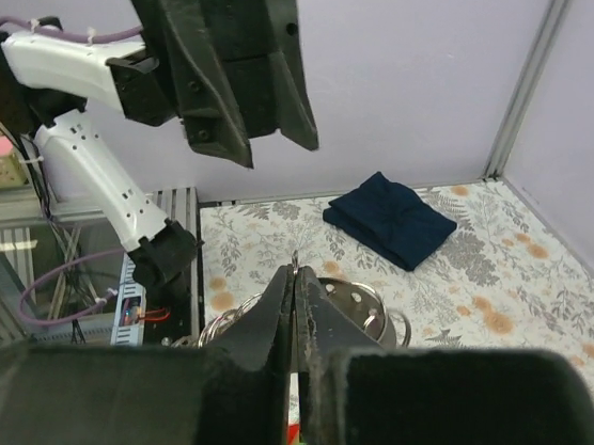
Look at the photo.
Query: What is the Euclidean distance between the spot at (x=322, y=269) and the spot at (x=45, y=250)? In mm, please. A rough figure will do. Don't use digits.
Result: five hundred fifteen millimetres
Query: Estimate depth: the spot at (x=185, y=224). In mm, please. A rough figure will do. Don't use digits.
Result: eight hundred twenty-eight millimetres
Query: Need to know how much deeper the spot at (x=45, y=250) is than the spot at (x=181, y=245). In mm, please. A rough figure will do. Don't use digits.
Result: one hundred seventy millimetres
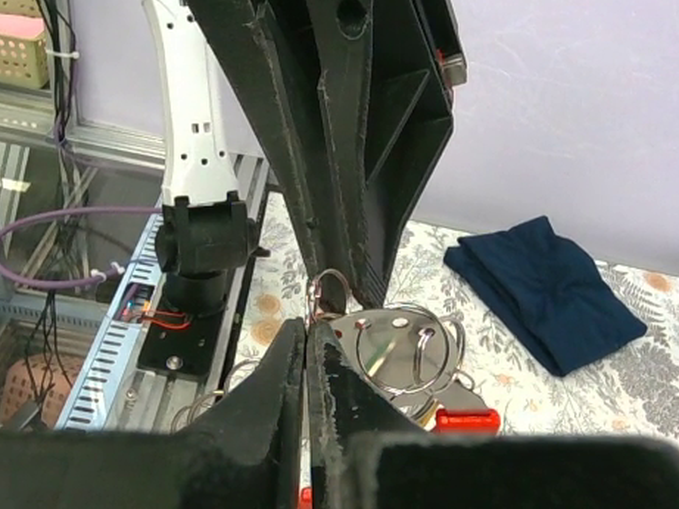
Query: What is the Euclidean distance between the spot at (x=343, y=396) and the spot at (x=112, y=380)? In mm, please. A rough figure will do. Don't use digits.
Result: four hundred ninety-eight millimetres
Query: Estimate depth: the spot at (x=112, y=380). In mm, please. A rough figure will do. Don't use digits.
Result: five hundred thirty-two millimetres
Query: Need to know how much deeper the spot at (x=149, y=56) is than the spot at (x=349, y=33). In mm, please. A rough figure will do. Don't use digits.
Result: six hundred ten millimetres
